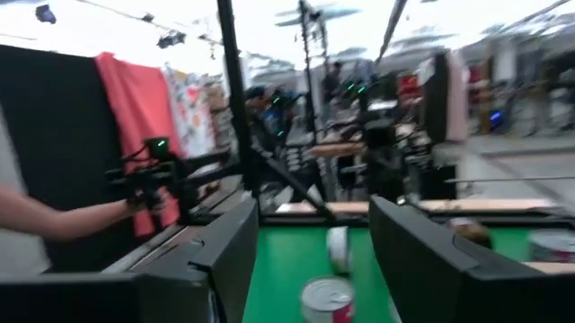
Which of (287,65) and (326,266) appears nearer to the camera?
(326,266)

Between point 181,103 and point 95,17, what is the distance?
4.104 feet

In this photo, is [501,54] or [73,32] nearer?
[73,32]

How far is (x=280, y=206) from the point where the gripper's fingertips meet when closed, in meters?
0.900

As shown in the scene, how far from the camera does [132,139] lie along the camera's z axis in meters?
1.927

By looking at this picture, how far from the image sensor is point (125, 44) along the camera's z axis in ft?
9.922

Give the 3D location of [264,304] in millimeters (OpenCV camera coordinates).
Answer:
(-38, 256, 517)

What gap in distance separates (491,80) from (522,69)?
0.384 m

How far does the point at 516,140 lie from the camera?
168.14 inches

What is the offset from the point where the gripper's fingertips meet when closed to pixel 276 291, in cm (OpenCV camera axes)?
(-2.9, 22.8, 44.1)

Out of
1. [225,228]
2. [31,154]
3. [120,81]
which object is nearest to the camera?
[225,228]

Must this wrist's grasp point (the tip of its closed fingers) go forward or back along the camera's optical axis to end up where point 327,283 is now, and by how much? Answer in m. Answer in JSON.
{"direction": "forward", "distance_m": 0.380}

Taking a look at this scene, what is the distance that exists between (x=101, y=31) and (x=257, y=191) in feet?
9.363

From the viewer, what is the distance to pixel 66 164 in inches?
61.48

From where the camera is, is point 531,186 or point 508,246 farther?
point 531,186

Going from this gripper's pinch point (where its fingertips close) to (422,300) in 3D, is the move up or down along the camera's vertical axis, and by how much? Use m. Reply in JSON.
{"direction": "down", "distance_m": 0.018}

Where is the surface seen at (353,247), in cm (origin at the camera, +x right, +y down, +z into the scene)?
(15.8, 20.5, 68.7)

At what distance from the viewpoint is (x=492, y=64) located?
4274mm

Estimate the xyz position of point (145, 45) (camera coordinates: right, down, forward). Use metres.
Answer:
(-1.583, -1.287, 3.268)

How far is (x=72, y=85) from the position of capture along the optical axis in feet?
5.399

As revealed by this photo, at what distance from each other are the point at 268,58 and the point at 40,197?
3.370 m

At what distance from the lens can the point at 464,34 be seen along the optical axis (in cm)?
417.8

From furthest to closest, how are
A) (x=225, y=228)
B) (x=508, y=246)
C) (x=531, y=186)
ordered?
(x=531, y=186)
(x=508, y=246)
(x=225, y=228)

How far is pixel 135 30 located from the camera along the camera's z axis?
3.161 metres

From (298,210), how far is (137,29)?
3219mm

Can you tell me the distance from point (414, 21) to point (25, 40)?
4.445m

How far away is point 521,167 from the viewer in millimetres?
3163
